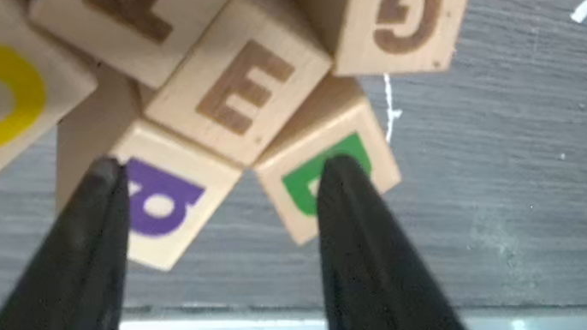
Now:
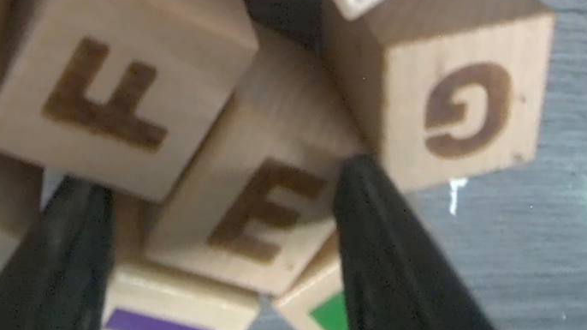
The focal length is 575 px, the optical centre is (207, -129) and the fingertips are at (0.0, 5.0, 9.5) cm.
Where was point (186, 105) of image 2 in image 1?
[190, 8]
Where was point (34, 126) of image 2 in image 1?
[75, 10]
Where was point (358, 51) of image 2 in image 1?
out of view
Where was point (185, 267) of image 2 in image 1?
[178, 130]
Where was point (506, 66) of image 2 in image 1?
out of view
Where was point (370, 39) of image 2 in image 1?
out of view
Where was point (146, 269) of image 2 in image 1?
[153, 126]
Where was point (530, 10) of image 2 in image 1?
out of view
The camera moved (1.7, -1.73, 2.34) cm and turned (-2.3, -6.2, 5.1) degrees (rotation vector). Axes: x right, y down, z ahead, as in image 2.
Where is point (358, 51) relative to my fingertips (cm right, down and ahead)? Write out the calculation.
Match in image 1: out of view, so can't triangulate
Depth ~ 9.3 cm
Right of the camera ~ 2.5 cm
Down from the camera ~ 2.7 cm
Offset = (right, down, depth) - fingertips = (2.5, 2.7, 9.3) - (0.0, 5.0, 9.5) = (2.5, -2.3, -0.2) cm
Would closing now pinch that exact spot? no
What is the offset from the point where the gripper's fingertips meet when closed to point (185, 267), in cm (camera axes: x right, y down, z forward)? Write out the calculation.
Match in image 1: (178, 130)
Lens distortion: small
Corrected for the turn = (178, 130) rotated by (2.3, 6.2, -5.1) degrees = (262, 102)
Disparity in y = 102 - 267 = -165 px
Pixels from centre = 102 - (-129) = 231 px
Depth = (focal length * move down - pixels from centre * move ahead) / disparity = (575 * (-1.73) - 231 * 2.34) / (-165) = (-994.75 - 540.54) / (-165) = -1535.29 / (-165) = 9.3 cm
Right of the camera ~ -0.4 cm
Down from the camera ~ 6.0 cm
Offset = (right, down, depth) - fingertips = (-0.4, 6.0, 9.3) - (0.0, 5.0, 9.5) = (-0.4, 1.0, -0.2) cm
Would closing now pinch that exact spot? yes
